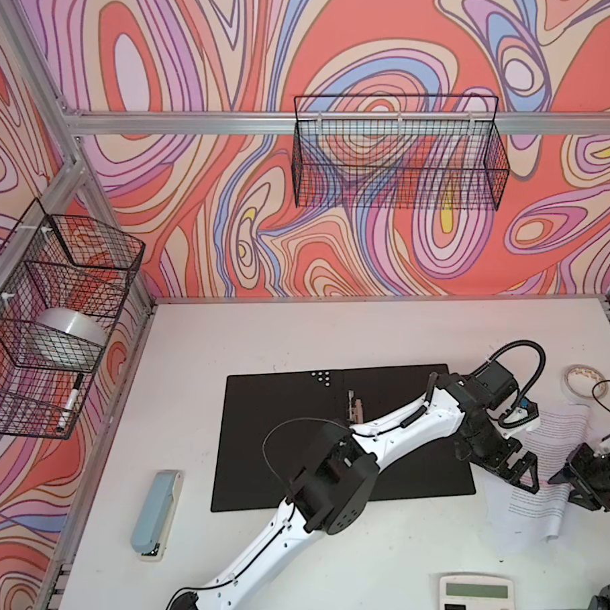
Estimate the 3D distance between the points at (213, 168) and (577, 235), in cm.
83.4
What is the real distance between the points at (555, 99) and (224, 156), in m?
0.651
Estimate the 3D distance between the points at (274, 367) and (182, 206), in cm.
40.5
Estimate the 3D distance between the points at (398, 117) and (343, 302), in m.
0.490
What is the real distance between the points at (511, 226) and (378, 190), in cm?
32.6
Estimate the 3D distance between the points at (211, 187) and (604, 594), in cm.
101.8
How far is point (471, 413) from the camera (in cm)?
73.6
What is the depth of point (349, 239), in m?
1.158
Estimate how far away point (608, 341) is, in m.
1.178
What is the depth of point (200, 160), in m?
0.997
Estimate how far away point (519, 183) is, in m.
1.056
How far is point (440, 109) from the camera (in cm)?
94.0
